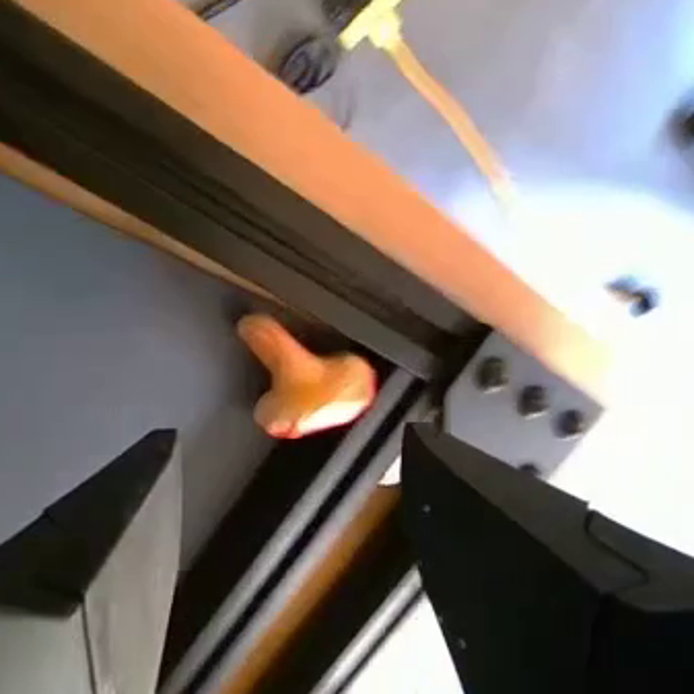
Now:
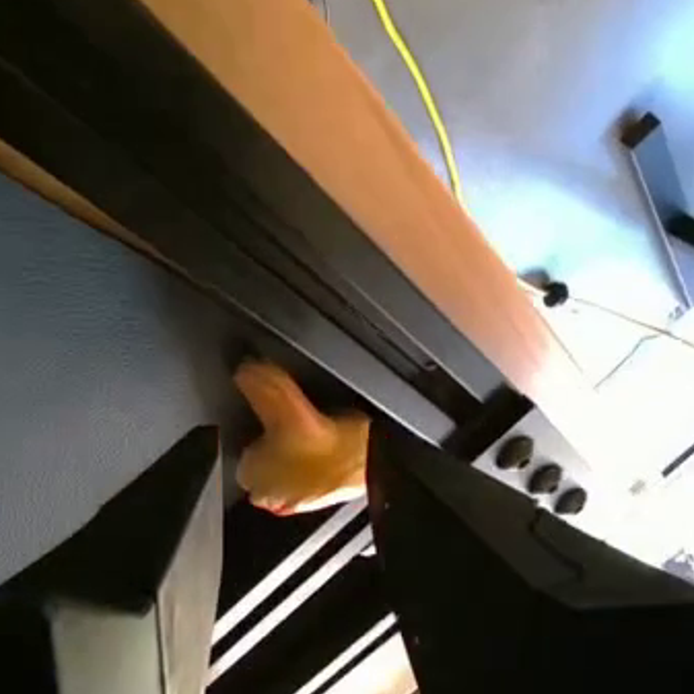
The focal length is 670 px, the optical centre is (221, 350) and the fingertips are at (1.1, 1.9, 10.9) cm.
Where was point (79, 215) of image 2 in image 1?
[82, 209]
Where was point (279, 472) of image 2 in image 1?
[284, 401]
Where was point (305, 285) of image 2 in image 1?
[286, 255]
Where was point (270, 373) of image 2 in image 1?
[265, 323]
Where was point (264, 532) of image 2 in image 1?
[283, 456]
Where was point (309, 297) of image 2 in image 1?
[290, 263]
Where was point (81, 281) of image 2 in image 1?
[85, 260]
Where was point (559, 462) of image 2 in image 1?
[545, 384]
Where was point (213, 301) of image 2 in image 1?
[208, 274]
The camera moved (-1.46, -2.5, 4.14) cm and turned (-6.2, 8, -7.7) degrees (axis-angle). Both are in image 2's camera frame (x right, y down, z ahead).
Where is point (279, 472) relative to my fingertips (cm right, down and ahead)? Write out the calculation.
Same point in image 1: (284, 401)
Lens distortion: small
Without the rotation = (284, 401) rotated by (6.2, -8, 7.7) degrees = (188, 330)
Disparity in y = 330 - 472 = -142 px
Pixels from centre = 330 - 350 = -20 px
Depth = (focal length * move down - pixels from centre * move ahead) / disparity = (670 * (-2.5) - (-20) * 4.14) / (-142) = (-1675 - (-82.8)) / (-142) = -1592.2 / (-142) = 11.2 cm
Right of the camera = (x - centre x) * depth / focal length = (279 - 221) * 11.2 / 670 = 1.0 cm
Down from the camera = (y - centre y) * depth / focal length = (472 - 350) * 11.2 / 670 = 2.0 cm
From the fingertips = (right, down, depth) - fingertips = (1.0, 2.0, 11.2) - (1.1, 1.9, 10.9) = (-0.1, 0.1, 0.3) cm
If I closed now, would that point be between the fingertips? yes
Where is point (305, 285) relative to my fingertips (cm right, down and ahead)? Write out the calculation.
Same point in image 1: (286, 255)
Lens distortion: small
Without the rotation = (286, 255) rotated by (6.2, -8, 7.7) degrees = (210, 184)
Disparity in y = 184 - 285 = -101 px
Pixels from centre = 184 - 350 = -166 px
Depth = (focal length * move down - pixels from centre * move ahead) / disparity = (670 * (-2.5) - (-166) * 4.14) / (-101) = (-1675 - (-687.24)) / (-101) = -987.76 / (-101) = 9.8 cm
Right of the camera = (x - centre x) * depth / focal length = (305 - 221) * 9.8 / 670 = 1.2 cm
Down from the camera = (y - centre y) * depth / focal length = (285 - 350) * 9.8 / 670 = -1.0 cm
From the fingertips = (right, down, depth) - fingertips = (1.2, -1.0, 9.8) - (1.1, 1.9, 10.9) = (0.1, -2.9, -1.1) cm
If I closed now, would that point be between the fingertips? no
